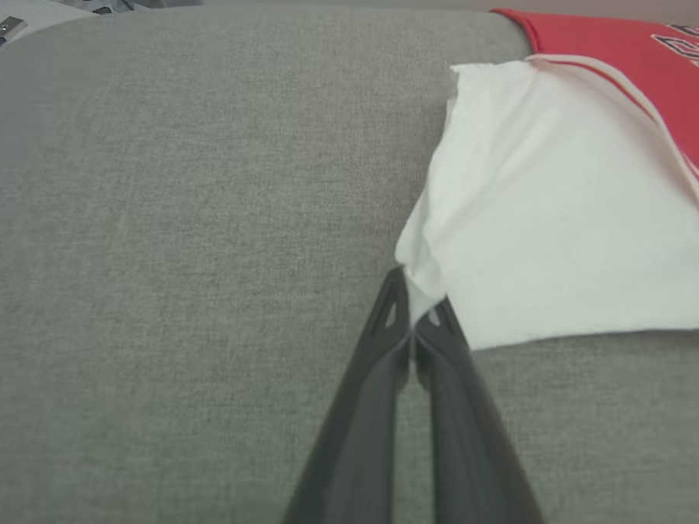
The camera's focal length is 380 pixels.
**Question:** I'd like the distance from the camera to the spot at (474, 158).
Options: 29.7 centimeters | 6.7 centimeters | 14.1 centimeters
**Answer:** 14.1 centimeters

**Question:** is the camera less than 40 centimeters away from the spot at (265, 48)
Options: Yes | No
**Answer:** Yes

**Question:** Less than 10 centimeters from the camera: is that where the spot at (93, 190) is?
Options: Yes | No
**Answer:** No

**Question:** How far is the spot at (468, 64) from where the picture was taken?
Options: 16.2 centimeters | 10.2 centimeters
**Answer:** 16.2 centimeters

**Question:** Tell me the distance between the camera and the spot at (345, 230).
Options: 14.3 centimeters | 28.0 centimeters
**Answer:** 14.3 centimeters

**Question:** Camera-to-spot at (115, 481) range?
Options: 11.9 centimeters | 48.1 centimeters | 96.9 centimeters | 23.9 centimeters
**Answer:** 11.9 centimeters

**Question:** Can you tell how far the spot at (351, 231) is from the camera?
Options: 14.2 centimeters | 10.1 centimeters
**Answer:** 14.2 centimeters

